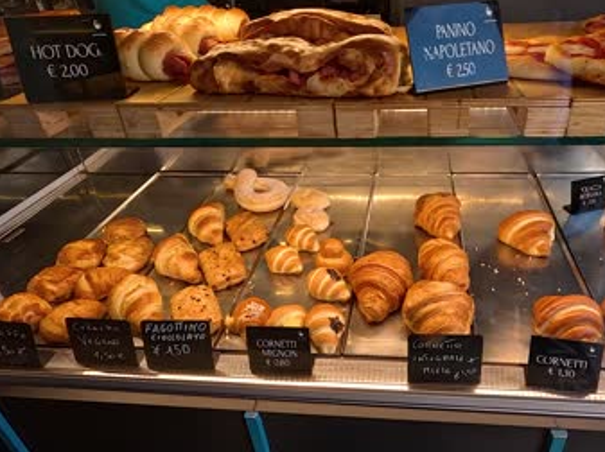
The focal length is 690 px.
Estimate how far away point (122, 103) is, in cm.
76.0
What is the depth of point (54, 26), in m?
0.735
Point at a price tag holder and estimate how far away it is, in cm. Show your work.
Position in the image: (67, 58)
Endpoints: (9, 34), (124, 81)
Size in pixels = sqrt((124 - 9)^2 + (81 - 34)^2) = 124 px
True size ≈ 13.4 cm
Depth = focal length * true size / size in pixels = 690 * 13.4 / 124 = 74.6 cm
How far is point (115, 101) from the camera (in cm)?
76.5
